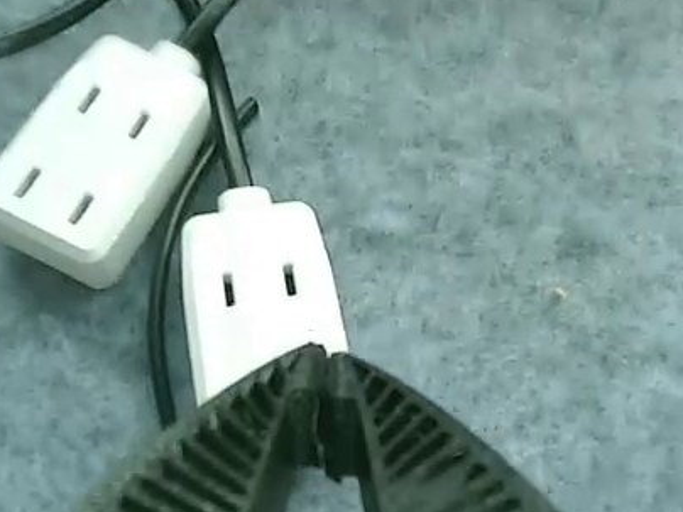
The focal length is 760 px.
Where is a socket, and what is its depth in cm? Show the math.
Position in the image: (254, 283)
Endpoints: (183, 303), (332, 272)
Apparent span = √((332 - 183)² + (303 - 272)²) = 152 px
Physical span ≈ 2.9 cm
Distance = focal length × physical span / apparent span = 760 × 2.9 / 152 = 14.5 cm
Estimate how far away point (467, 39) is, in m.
0.205
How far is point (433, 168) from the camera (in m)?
0.187
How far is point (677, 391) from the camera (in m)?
0.168
